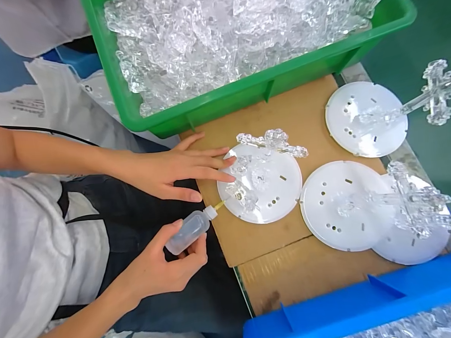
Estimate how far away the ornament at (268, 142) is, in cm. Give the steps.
Edges: (236, 135), (308, 154)
Real span ≈ 9.8 cm
Span in the image = √((308 - 236)² + (154 - 135)²) = 74 px
Focal length ≈ 200 px
Depth = focal length · real span / span in the image = 200 · 9.8 / 74 = 26.5 cm
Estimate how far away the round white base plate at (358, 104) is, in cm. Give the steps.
Edges: (325, 119), (408, 119)
Real span ≈ 13.5 cm
Span in the image = 408 - 325 = 83 px
Depth = focal length · real span / span in the image = 200 · 13.5 / 83 = 32.5 cm
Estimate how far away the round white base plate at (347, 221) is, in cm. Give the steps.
Edges: (300, 208), (394, 208)
Real span ≈ 14.2 cm
Span in the image = 394 - 300 = 94 px
Depth = focal length · real span / span in the image = 200 · 14.2 / 94 = 30.2 cm
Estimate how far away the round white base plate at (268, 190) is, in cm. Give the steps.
Edges: (216, 184), (302, 184)
Real span ≈ 13.3 cm
Span in the image = 302 - 216 = 86 px
Depth = focal length · real span / span in the image = 200 · 13.3 / 86 = 30.9 cm
